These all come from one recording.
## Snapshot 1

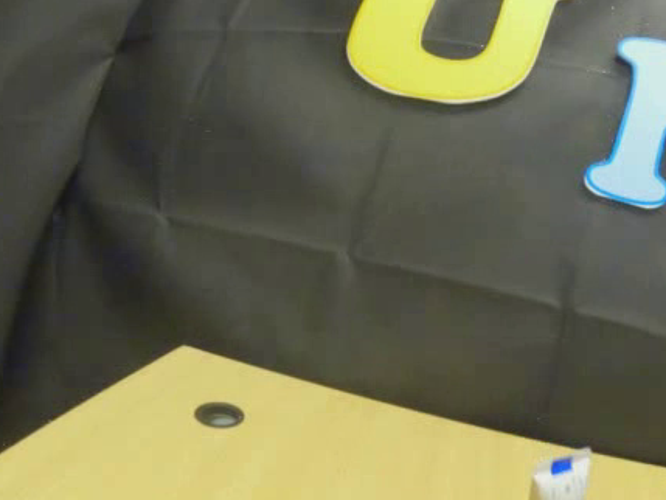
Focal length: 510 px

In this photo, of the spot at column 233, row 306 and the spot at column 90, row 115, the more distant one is the spot at column 90, row 115.
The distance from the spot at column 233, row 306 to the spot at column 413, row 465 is 45.2 cm.
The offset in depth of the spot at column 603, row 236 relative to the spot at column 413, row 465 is 12.3 cm.
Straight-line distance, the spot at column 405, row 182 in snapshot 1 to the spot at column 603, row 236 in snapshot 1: 32.2 cm.
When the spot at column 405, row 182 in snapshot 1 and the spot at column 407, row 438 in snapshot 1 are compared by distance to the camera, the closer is the spot at column 407, row 438 in snapshot 1.
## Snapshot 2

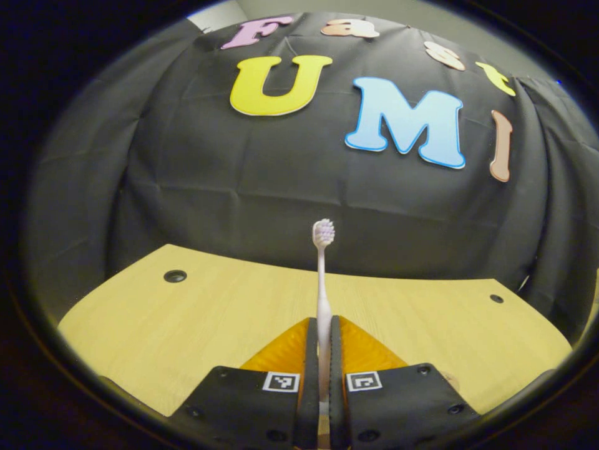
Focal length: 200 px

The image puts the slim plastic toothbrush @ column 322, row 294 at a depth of 14.5 cm.
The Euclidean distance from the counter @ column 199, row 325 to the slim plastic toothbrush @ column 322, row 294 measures 31.5 cm.
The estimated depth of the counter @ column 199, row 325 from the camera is 30.9 cm.
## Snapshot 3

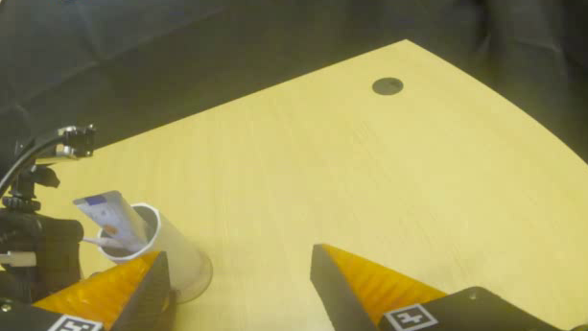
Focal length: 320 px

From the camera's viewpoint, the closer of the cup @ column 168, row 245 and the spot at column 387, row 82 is the cup @ column 168, row 245.
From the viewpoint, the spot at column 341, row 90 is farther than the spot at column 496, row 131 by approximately 17.3 cm.
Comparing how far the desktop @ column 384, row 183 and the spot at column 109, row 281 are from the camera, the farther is the desktop @ column 384, row 183.
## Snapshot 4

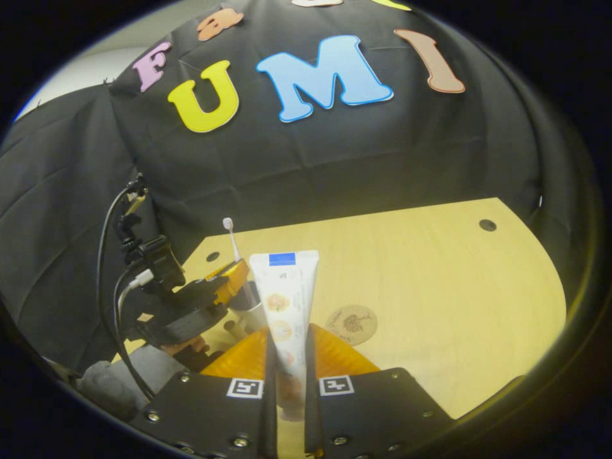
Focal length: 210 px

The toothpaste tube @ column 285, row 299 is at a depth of 9.9 cm.
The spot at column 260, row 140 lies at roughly 61.5 cm from the camera.
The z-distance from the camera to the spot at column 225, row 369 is 7.1 cm.
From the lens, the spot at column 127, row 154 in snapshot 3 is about 53.6 cm away.
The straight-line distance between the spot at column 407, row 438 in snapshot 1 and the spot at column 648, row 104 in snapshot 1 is 71.5 cm.
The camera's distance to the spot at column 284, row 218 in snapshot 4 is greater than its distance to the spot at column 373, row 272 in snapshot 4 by 35.5 cm.
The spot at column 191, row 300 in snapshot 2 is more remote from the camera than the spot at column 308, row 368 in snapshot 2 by 30.7 cm.
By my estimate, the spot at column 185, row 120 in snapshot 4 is 61.4 cm from the camera.
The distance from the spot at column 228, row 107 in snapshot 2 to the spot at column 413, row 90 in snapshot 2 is 66.2 cm.
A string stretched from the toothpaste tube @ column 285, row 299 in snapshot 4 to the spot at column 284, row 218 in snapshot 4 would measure 65.6 cm.
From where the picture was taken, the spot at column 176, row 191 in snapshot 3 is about 43.2 cm away.
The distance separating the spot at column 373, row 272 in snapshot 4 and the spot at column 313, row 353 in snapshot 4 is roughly 32.7 cm.
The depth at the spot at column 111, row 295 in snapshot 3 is 10.1 cm.
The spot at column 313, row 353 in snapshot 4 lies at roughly 9.2 cm from the camera.
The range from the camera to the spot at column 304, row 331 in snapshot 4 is 10.6 cm.
